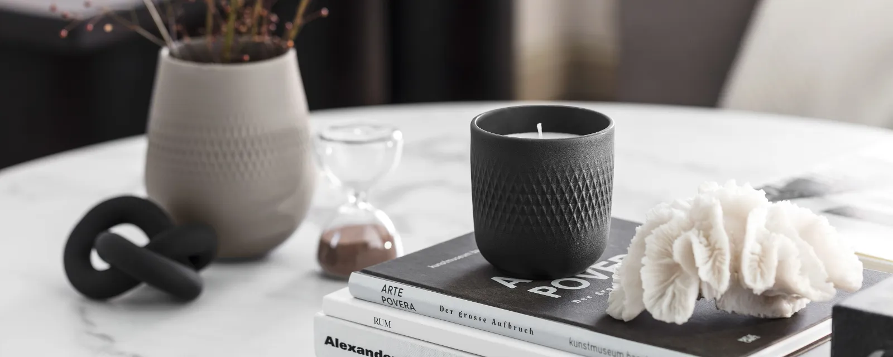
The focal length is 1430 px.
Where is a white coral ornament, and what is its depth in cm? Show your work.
Pixel: (730, 258)
Opposite edges: (620, 265), (852, 249)
Apparent span = sqrt((852 - 620)^2 + (265 - 249)^2) = 233 px
True span ≈ 12.5 cm
Distance = focal length * true span / apparent span = 1430 * 12.5 / 233 = 76.7 cm
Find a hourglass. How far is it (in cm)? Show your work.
Pixel: (355, 178)
Opposite edges: (346, 276), (361, 123)
Apparent span = sqrt((361 - 346)^2 + (276 - 123)^2) = 154 px
True span ≈ 11.3 cm
Distance = focal length * true span / apparent span = 1430 * 11.3 / 154 = 104.9 cm
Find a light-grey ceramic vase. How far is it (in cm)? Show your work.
Pixel: (231, 150)
Opposite edges: (205, 64), (263, 254)
Apparent span = sqrt((263 - 205)^2 + (254 - 64)^2) = 199 px
True span ≈ 14.7 cm
Distance = focal length * true span / apparent span = 1430 * 14.7 / 199 = 105.6 cm
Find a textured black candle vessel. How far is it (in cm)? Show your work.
Pixel: (541, 189)
Opposite edges: (539, 279), (543, 105)
Apparent span = sqrt((543 - 539)^2 + (279 - 105)^2) = 174 px
True span ≈ 10.3 cm
Distance = focal length * true span / apparent span = 1430 * 10.3 / 174 = 84.6 cm
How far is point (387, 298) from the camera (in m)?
0.854
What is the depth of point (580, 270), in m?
0.865
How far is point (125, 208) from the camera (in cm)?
104.1
